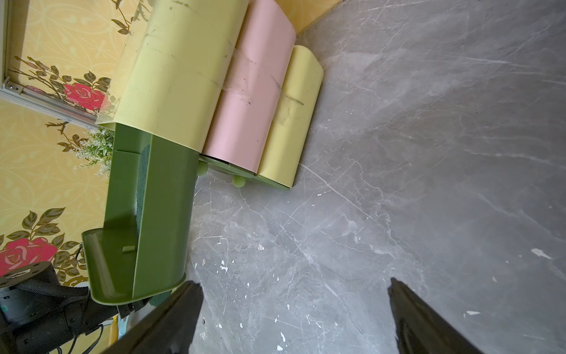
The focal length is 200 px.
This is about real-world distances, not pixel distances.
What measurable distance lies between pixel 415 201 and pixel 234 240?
301 mm

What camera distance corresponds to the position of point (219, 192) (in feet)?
1.483

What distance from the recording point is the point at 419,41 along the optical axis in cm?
26.3

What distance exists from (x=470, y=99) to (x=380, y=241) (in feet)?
0.561

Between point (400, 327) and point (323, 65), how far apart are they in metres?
0.372

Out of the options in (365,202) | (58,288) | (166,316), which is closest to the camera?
(166,316)

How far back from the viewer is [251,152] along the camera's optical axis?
24.3 cm

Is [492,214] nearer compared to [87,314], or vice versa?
[492,214]

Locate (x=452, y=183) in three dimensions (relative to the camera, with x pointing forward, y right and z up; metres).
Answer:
(0.202, 0.165, -0.005)

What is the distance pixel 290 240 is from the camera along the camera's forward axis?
300 millimetres

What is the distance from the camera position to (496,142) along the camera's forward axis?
18.9cm

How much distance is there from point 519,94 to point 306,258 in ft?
0.913

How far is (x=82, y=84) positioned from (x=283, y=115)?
676 mm

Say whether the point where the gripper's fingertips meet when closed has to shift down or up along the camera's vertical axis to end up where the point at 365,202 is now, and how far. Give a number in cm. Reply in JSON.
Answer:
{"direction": "up", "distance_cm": 2.2}

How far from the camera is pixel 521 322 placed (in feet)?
0.499

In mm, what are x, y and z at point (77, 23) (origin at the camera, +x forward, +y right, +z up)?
(432, -461, 313)

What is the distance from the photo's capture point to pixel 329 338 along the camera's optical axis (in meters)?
0.231

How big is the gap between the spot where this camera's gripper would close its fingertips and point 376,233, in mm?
169

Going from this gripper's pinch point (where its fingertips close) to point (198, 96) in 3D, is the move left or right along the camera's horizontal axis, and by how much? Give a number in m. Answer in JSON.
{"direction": "left", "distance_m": 0.086}

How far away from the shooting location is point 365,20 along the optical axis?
1.082 feet

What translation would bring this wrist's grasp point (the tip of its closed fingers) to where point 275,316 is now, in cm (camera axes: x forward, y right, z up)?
(18.7, -2.0, -13.2)

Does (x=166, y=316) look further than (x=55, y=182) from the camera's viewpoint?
No

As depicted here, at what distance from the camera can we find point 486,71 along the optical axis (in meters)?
0.210

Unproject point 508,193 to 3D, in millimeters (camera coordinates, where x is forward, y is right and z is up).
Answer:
(175, 194, -13)

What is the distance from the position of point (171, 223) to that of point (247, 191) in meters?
0.212

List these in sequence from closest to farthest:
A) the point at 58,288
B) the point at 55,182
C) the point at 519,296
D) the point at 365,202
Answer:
1. the point at 519,296
2. the point at 365,202
3. the point at 58,288
4. the point at 55,182

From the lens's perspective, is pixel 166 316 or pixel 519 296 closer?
pixel 166 316
